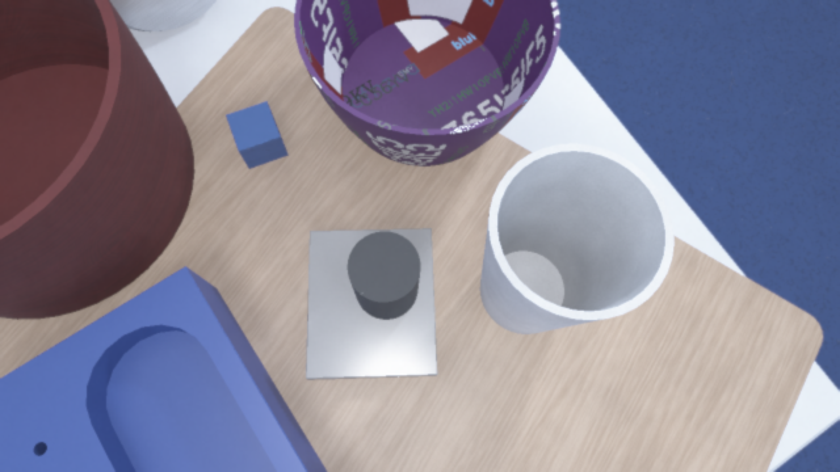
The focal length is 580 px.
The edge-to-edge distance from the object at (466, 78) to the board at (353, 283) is 3.5 centimeters.
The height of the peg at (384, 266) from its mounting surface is 4.5 centimeters.
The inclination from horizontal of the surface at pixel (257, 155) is 90°.
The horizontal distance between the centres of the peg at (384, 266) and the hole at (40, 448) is 15.6 centimeters.
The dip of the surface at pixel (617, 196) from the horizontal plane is 84°.
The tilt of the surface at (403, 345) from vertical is 90°.
